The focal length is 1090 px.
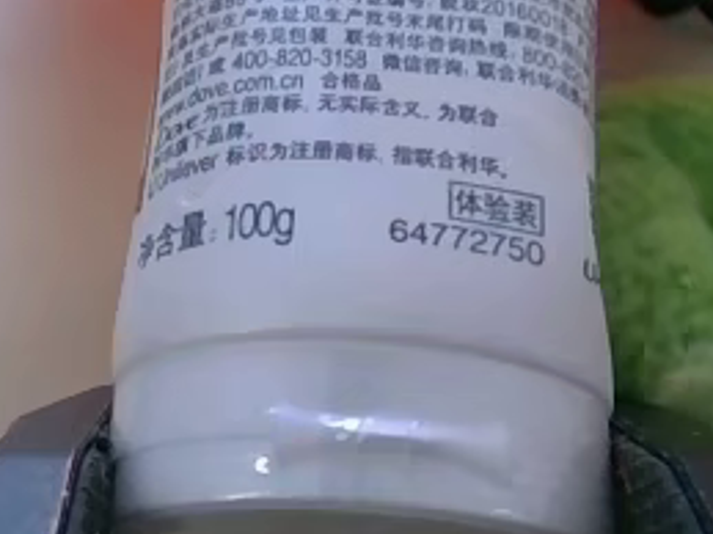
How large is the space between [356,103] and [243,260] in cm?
1.6

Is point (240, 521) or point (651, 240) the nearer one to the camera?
point (240, 521)

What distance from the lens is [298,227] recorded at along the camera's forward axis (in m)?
0.083

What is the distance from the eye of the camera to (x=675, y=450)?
7.9 cm

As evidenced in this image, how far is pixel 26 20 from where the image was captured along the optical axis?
17.1 cm

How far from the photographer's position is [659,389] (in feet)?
0.315

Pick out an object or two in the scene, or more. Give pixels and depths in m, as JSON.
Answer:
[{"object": "white tube", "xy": [373, 78], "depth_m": 0.090}]

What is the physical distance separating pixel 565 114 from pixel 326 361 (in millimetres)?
34

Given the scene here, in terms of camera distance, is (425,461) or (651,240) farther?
(651,240)

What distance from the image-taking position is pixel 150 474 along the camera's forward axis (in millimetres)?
78

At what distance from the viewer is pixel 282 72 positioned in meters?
0.092

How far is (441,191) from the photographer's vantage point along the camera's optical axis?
0.282 feet

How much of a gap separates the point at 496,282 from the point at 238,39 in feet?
0.104

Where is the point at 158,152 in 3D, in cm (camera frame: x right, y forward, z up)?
(-1.8, 9.7, 1.0)

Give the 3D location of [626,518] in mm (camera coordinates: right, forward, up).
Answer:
(20, 82, -19)

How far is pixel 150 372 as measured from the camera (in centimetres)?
8.2
